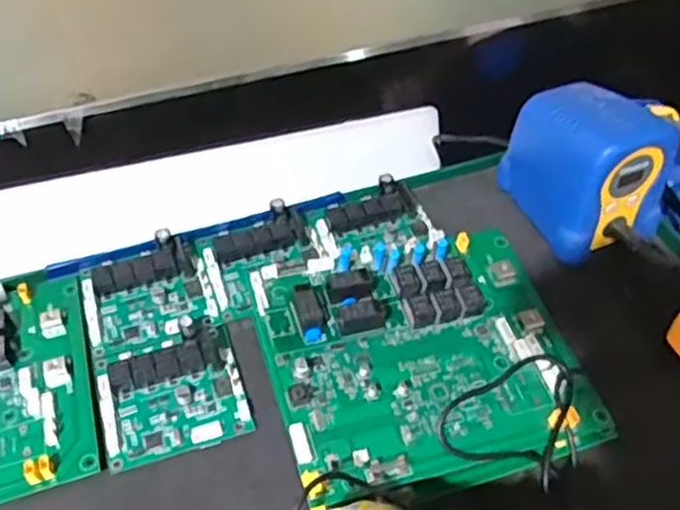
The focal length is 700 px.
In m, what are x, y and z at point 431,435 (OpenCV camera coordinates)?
(0.056, 0.111, 0.429)

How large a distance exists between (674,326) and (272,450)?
0.946ft

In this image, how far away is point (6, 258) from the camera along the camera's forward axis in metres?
0.88

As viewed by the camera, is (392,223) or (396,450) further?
(392,223)

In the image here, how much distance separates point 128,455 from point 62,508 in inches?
1.90

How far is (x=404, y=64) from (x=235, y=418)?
91.6 cm

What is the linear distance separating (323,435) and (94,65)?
114.3cm

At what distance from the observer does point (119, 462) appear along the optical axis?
44.8 centimetres

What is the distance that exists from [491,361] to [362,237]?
162 mm

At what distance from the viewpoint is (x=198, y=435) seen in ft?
1.50

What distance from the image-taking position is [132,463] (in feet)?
1.47

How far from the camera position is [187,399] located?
0.47 m

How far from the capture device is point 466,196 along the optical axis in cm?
61.9

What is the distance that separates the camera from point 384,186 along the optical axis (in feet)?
1.93

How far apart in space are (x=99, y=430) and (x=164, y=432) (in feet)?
0.14

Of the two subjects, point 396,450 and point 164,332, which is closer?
point 396,450

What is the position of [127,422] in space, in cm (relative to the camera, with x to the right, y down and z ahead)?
(-14.1, 11.1, 46.4)

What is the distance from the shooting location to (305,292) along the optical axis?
46.0cm

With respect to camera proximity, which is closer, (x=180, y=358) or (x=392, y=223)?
(x=180, y=358)

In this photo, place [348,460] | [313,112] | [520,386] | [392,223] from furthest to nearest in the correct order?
[313,112]
[392,223]
[520,386]
[348,460]

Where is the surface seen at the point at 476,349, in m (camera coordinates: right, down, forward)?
(0.092, 0.064, 0.474)

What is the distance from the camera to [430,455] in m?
0.42

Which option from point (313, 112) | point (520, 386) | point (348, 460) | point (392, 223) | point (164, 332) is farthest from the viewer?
point (313, 112)
